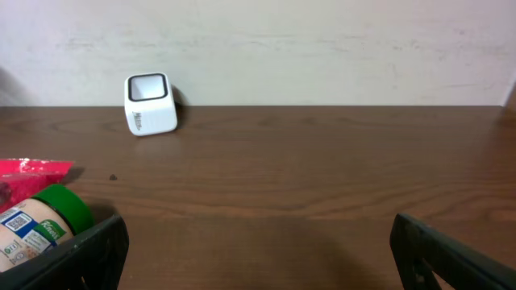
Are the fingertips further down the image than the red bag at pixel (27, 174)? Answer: Yes.
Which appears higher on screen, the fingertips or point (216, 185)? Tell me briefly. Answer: Point (216, 185) is higher in the photo.
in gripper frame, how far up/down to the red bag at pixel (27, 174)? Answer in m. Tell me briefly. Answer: The gripper should go 0.107 m down.
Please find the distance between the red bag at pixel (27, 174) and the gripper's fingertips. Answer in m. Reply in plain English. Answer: Straight-line range from the fingertips to the red bag: 0.388 m.
